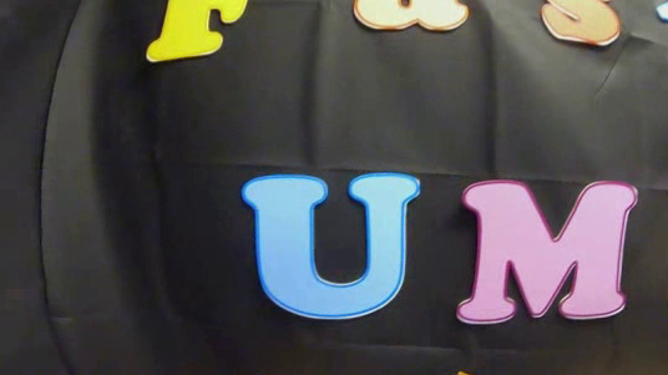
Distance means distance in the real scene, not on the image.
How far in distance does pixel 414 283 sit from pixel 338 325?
18.2 centimetres

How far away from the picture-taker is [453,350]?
0.718m

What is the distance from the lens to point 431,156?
28.52 inches

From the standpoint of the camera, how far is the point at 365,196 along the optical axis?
0.741 m

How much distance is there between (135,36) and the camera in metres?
0.820

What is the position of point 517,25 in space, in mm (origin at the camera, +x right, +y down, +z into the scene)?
(368, -384, 693)

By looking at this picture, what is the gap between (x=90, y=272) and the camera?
29.02 inches

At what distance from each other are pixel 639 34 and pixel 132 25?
1.199m

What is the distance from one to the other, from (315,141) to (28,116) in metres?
0.644

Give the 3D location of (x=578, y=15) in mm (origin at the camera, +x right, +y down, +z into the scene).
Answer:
(520, -435, 671)

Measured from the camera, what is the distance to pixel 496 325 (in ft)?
2.308

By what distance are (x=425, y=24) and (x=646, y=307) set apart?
841 mm

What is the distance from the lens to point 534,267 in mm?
683

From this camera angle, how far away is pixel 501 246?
2.286 feet

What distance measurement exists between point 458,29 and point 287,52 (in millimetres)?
349

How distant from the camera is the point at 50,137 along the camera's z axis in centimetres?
71.0

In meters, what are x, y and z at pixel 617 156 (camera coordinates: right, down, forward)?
(0.572, -0.081, 0.660)

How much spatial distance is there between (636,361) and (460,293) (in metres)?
0.510
